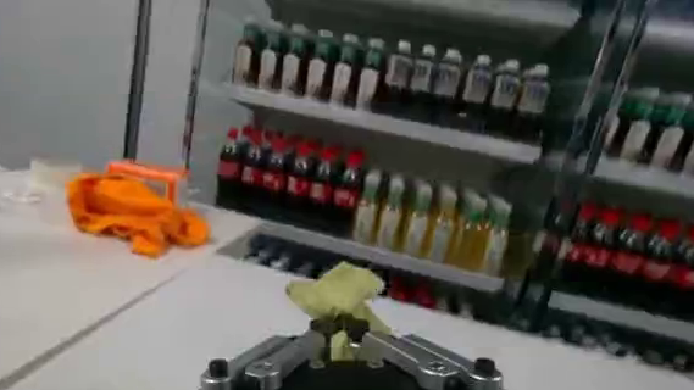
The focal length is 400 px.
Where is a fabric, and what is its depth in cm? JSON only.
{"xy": [116, 207], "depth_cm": 68.3}
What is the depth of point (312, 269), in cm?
130.0
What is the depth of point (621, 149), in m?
1.047
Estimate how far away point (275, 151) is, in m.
1.174
